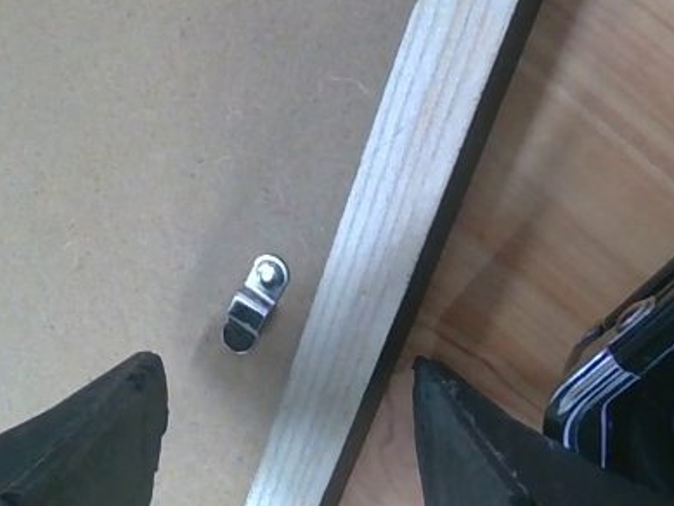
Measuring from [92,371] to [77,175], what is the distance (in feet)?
0.157

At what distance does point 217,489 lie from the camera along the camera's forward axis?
173 mm

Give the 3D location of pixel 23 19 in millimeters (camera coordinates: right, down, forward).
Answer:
(-68, -50, 160)

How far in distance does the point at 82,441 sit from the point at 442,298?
0.074 meters

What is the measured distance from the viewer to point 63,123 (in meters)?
0.164

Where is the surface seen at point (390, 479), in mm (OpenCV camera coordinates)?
(12, 49, 159)

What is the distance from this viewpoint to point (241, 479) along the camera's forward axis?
169mm

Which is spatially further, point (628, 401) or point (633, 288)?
point (633, 288)

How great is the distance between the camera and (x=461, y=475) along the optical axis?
0.339ft

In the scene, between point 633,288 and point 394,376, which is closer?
point 633,288

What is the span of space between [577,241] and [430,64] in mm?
42

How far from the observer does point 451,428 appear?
0.366ft

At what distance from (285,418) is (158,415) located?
24 mm

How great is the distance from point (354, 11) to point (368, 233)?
1.58 inches

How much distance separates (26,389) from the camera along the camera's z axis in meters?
0.188

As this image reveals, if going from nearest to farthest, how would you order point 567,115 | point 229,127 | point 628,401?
1. point 628,401
2. point 567,115
3. point 229,127

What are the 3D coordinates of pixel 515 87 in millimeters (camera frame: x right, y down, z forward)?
(31, -29, 131)

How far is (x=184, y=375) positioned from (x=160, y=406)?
0.031 metres

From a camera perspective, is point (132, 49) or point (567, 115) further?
point (132, 49)

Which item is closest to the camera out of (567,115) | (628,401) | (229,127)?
(628,401)

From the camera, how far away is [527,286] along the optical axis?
5.42 inches

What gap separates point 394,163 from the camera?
0.122 metres

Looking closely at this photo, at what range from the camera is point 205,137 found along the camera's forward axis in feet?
0.498
